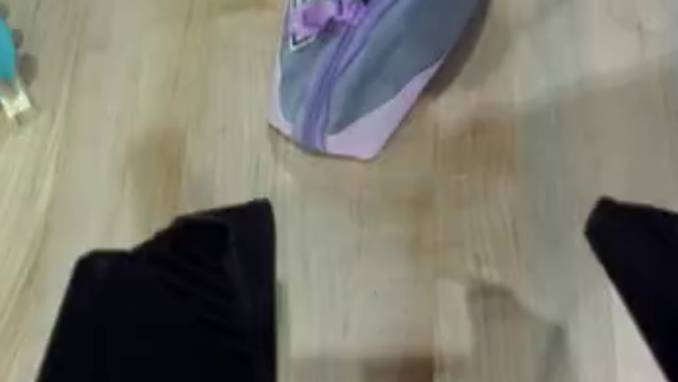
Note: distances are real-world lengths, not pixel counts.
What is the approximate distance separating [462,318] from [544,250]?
59 mm

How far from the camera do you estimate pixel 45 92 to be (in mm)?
436

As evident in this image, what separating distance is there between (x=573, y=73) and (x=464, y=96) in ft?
0.212

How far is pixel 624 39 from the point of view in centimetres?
43.5

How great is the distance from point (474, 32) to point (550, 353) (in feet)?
0.627

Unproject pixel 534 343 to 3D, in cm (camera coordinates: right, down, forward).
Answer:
(10.1, 7.9, 38.4)

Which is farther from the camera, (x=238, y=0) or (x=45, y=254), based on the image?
(x=238, y=0)

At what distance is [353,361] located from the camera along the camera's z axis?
0.384m

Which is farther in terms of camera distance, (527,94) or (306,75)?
(527,94)

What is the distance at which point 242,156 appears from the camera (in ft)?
1.376

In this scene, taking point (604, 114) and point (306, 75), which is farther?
point (604, 114)

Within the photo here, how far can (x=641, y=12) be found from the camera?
439 mm

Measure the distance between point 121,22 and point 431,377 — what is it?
0.948ft

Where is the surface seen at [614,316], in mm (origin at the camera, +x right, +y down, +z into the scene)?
(142, 65, 388)

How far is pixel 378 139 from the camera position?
406 mm

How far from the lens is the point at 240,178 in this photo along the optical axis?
0.416 meters

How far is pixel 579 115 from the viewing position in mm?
421

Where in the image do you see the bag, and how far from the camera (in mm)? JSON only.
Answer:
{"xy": [402, 28], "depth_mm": 360}
